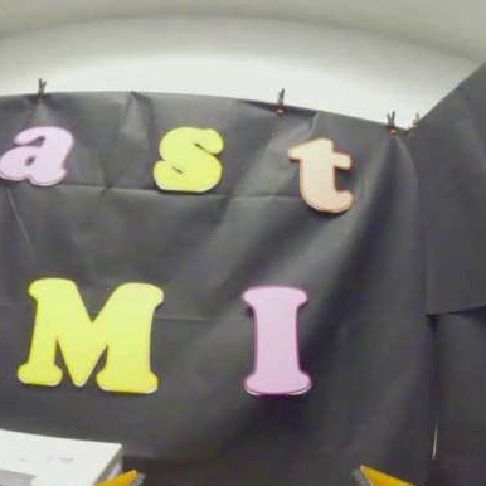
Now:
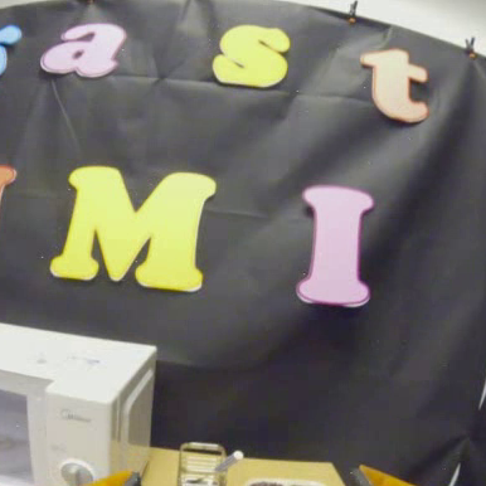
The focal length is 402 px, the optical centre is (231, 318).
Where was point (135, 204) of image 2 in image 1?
[91, 314]
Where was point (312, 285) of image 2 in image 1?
[258, 379]
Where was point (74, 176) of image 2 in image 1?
[34, 288]
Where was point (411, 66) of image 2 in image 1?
[335, 154]
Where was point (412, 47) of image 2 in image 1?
[336, 132]
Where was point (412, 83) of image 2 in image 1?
[337, 172]
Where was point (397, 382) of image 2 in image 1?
[348, 455]
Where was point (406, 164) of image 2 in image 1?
[336, 253]
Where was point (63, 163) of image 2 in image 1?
[23, 273]
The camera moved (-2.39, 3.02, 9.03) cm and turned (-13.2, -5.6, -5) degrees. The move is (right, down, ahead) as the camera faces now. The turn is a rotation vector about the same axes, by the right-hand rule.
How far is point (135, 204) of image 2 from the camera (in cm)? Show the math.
Same point in image 1: (91, 314)
Lens distortion: too large to triangulate
Depth ≈ 86.5 cm
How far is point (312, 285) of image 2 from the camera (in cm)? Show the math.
Same point in image 1: (258, 379)
Lens distortion: too large to triangulate
Depth ≈ 84.9 cm
